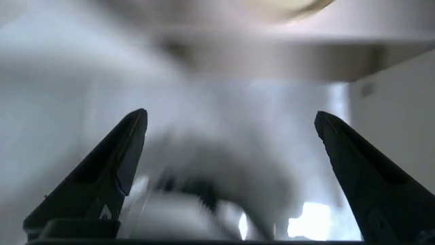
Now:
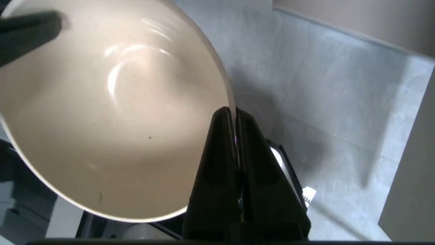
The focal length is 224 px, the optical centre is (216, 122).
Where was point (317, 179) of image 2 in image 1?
[294, 213]
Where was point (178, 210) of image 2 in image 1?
out of view
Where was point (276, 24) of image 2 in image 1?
[209, 85]
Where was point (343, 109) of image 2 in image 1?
[292, 141]
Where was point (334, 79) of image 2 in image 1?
[274, 117]
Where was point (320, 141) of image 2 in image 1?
[283, 175]
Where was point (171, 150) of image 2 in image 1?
out of view
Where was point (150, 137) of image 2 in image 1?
out of view
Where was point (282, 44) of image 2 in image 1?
[220, 100]
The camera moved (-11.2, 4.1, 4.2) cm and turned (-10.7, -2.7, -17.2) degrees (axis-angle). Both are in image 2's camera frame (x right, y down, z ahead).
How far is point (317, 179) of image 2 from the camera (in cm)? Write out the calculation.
Match in image 1: (294, 213)
Lens distortion: small
With the camera's turn undone = (294, 213) rotated by (10.7, 2.7, 17.2) degrees = (277, 188)
Disparity in x = 277 - 317 = -40 px
Pixels from centre = 277 - 216 = 61 px
Depth = (focal length * move right - pixels from centre * move ahead) / disparity = (224 * (-11.2) - 61 * 4.2) / (-40) = (-2508.8 - 256.2) / (-40) = -2765 / (-40) = 69.1 cm
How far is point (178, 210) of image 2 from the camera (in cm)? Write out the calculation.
Match in image 1: out of view, so can't triangulate
Depth by eye ≈ 14.7 cm
